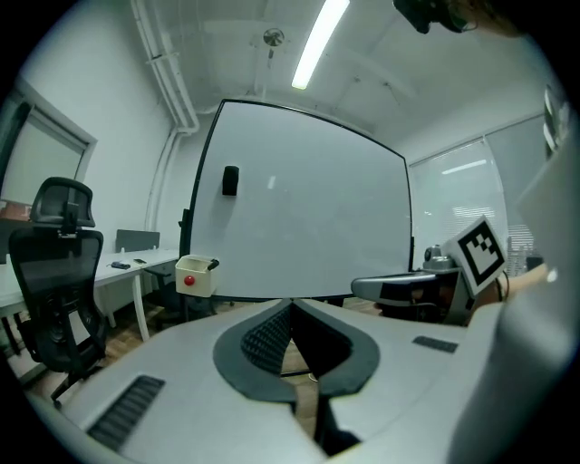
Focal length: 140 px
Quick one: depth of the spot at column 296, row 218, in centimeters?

That's 53.2 centimetres.

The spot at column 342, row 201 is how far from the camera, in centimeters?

58.7 centimetres.

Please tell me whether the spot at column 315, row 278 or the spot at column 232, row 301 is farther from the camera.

The spot at column 315, row 278.

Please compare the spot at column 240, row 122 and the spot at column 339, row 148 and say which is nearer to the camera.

The spot at column 240, row 122 is closer.

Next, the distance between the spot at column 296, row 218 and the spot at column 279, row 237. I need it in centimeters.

About 10.1 centimetres.

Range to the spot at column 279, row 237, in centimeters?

Roughly 51.4 centimetres.

